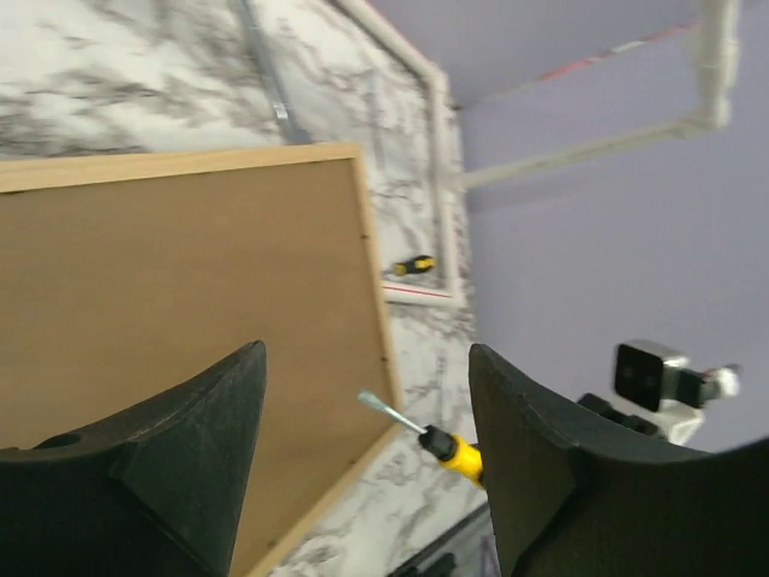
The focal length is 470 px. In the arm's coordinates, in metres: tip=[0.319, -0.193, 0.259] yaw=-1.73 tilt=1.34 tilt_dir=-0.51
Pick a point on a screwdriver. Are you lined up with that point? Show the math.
Screwdriver: pixel (454, 453)
Going straight down, the gripper lands at: (65, 385)
Error right in the image ≈ 0.118 m
Error up in the image ≈ -0.036 m
Image right, in the arm's axes = (cos(yaw), sin(yaw)) = (cos(-1.73), sin(-1.73)) = (-0.159, -0.987)
Image up, in the arm's axes = (-sin(yaw), cos(yaw)) = (0.987, -0.159)
Move = error right × image right + error up × image up = 0.118 × (-0.159, -0.987) + (-0.036) × (0.987, -0.159) = (-0.054, -0.111) m
Goal = tip + move = (0.319, -0.193) + (-0.054, -0.111) = (0.265, -0.304) m
Distance to move = √((-0.054)² + (-0.111)²) = 0.123 m
Lined up (within 0.02 m)? 0.123 ≥ 0.02, so no
